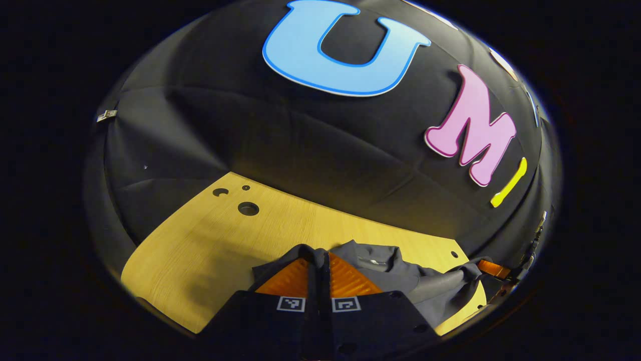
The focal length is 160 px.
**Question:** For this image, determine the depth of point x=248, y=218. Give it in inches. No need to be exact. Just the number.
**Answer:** 14

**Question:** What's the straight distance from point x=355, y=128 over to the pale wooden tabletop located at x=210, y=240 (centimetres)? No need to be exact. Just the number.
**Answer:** 39

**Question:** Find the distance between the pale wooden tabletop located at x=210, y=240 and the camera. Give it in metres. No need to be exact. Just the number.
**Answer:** 0.24

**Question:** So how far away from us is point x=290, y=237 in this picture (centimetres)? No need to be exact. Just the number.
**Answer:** 34

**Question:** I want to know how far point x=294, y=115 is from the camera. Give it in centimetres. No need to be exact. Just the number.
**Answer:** 30

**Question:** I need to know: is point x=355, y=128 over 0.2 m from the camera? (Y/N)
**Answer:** Y.

